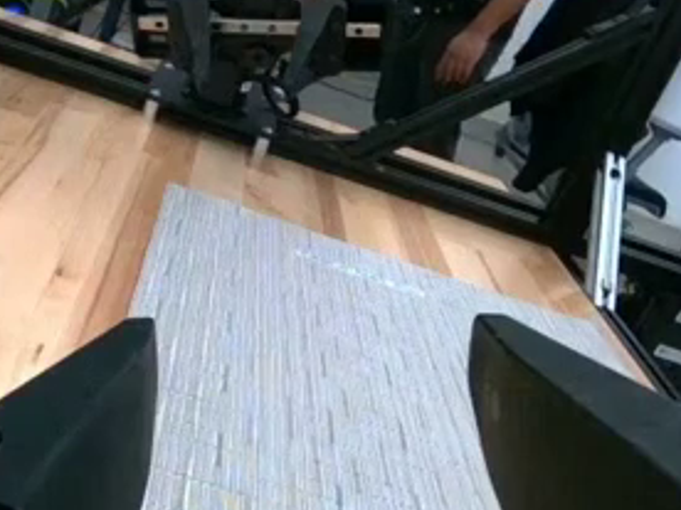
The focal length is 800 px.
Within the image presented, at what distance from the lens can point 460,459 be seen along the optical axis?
42.8cm

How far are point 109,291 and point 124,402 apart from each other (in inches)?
14.31

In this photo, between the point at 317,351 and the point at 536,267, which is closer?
the point at 317,351

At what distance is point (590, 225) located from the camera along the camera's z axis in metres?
0.799

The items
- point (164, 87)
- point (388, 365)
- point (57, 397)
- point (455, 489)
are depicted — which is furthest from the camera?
point (164, 87)

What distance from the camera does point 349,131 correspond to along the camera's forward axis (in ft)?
2.660

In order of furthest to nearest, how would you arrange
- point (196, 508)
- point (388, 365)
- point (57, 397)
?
point (388, 365) > point (196, 508) > point (57, 397)

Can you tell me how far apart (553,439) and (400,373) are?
0.401 m

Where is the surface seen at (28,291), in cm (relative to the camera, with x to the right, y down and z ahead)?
(-16.3, 2.0, 40.3)

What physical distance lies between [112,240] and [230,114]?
10.66 inches

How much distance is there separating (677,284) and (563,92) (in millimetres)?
225

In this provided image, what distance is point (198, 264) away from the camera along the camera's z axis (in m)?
0.502

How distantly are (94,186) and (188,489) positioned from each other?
10.95 inches

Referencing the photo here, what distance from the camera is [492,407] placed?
101mm

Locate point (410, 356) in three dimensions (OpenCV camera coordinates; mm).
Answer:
(42, 62, 507)

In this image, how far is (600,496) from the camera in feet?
0.257

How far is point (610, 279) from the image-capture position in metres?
0.739

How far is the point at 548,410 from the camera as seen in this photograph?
0.087 metres

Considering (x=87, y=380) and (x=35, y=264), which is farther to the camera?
(x=35, y=264)

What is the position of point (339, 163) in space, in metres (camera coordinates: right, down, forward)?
(-0.003, -0.087, 0.761)

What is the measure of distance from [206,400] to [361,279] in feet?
0.697

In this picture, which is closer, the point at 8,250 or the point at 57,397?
the point at 57,397

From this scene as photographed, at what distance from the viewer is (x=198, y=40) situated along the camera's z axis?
573mm
